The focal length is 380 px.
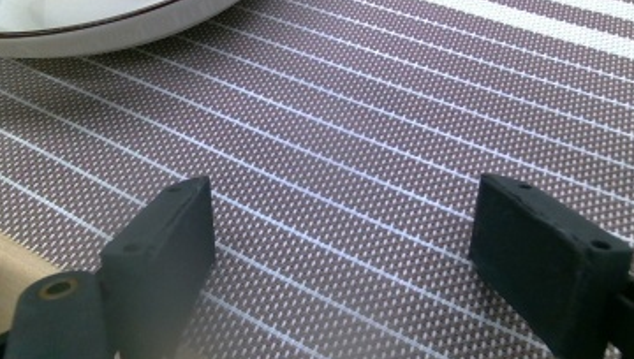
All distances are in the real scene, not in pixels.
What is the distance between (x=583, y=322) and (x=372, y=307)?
0.05m

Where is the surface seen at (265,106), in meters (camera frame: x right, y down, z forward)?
(-0.018, -0.025, 0.130)

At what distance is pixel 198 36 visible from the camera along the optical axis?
0.15m

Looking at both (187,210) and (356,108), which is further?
(356,108)

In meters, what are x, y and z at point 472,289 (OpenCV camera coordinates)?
(0.040, 0.029, 0.100)

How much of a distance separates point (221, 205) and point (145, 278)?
0.05 metres

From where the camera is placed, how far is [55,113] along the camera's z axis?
0.422 ft

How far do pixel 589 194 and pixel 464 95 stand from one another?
4.8 cm

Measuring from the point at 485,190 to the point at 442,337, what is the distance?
0.125 ft

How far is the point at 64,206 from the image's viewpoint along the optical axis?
0.364 feet

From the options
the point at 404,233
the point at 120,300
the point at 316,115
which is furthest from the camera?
the point at 316,115

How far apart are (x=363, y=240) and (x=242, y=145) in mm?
49

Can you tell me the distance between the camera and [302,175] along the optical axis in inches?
4.60

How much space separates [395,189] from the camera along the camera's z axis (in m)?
0.12

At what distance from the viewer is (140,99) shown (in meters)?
0.13

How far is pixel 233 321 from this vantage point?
0.315ft

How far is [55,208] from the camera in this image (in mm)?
111

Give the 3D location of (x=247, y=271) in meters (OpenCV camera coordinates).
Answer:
(-0.019, 0.025, 0.102)

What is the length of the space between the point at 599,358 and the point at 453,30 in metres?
0.12

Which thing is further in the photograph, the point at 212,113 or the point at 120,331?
the point at 212,113

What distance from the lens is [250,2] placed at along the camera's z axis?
15.7 centimetres

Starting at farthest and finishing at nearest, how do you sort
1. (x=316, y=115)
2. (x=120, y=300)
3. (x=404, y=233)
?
(x=316, y=115) → (x=404, y=233) → (x=120, y=300)

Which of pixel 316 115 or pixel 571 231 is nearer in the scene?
pixel 571 231
